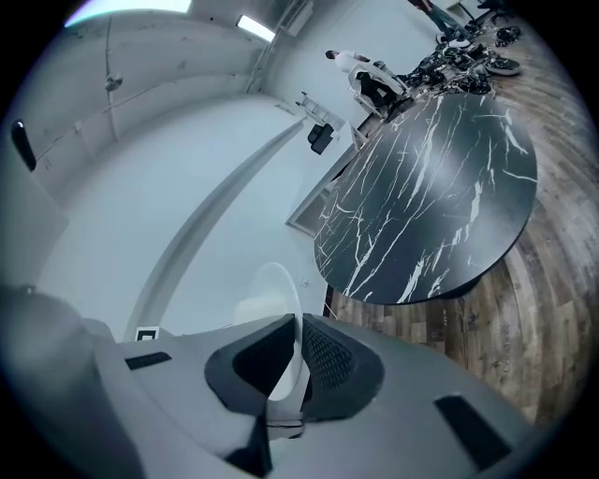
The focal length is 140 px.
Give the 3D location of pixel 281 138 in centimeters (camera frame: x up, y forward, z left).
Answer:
(194.5, 230.7, 36.4)

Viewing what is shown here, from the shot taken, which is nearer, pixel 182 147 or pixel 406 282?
pixel 406 282

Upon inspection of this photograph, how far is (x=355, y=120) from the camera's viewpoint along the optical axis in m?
3.105

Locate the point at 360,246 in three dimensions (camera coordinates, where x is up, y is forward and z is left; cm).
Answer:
(-1.2, 35.9, -16.0)

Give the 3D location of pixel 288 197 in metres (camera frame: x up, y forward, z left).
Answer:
(0.551, 1.710, 0.148)

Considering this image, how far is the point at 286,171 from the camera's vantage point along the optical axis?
193.2 centimetres

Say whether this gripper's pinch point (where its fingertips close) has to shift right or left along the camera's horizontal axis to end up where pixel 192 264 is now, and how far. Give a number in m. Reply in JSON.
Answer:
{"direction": "left", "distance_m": 0.814}

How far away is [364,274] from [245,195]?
144.4 centimetres

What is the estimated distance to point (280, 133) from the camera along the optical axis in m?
2.102

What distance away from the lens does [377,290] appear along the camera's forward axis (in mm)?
251

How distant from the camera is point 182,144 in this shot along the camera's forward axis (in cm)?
109.2

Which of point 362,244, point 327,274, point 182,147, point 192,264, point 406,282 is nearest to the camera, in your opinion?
point 406,282

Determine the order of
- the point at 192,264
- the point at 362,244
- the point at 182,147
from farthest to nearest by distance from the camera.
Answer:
the point at 182,147 → the point at 192,264 → the point at 362,244

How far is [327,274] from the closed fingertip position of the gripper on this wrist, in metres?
0.348

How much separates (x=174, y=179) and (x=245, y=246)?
0.892 metres

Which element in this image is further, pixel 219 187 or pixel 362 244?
pixel 219 187

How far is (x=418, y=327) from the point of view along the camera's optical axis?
0.583 metres

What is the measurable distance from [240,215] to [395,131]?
131.2 cm

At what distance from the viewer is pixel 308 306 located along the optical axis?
1235 mm

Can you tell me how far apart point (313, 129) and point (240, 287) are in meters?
2.517

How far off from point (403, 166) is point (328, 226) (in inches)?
14.22

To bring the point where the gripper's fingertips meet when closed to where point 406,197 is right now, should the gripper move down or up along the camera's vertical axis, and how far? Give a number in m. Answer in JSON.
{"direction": "up", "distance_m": 0.157}

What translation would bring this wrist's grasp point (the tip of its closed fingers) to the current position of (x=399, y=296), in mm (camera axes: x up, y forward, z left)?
(-40, 99, -176)

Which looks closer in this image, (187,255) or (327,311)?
(187,255)

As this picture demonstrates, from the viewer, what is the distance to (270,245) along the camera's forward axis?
4.318 ft

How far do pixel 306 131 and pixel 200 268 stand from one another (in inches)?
151.19

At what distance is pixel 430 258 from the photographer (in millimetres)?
182
